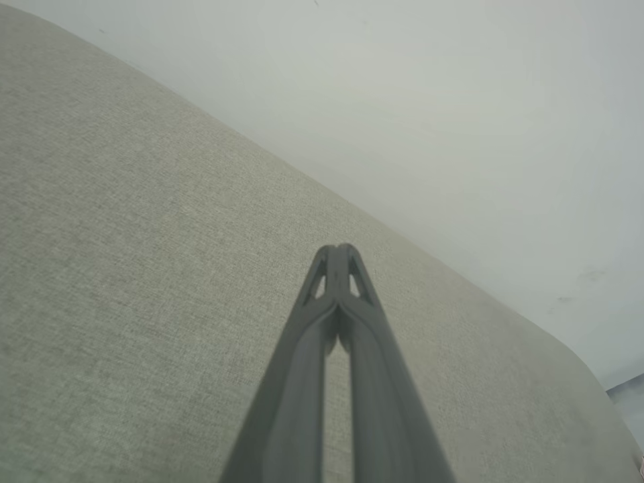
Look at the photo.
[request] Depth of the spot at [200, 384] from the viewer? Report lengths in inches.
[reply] Roughly 7.2 inches from the viewpoint.
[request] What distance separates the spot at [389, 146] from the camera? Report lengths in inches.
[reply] Looks like 23.2 inches.
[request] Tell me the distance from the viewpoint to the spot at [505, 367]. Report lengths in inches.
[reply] Maybe 14.2 inches.
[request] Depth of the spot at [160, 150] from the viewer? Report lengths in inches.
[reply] The spot at [160, 150] sits about 11.4 inches away.
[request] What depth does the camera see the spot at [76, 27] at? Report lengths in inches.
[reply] Roughly 21.0 inches from the viewpoint.
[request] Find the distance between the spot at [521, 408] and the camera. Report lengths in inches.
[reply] It's 12.7 inches away.
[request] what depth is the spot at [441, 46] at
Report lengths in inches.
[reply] 19.1 inches, roughly.
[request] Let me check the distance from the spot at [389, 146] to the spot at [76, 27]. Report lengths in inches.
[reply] Around 21.8 inches.
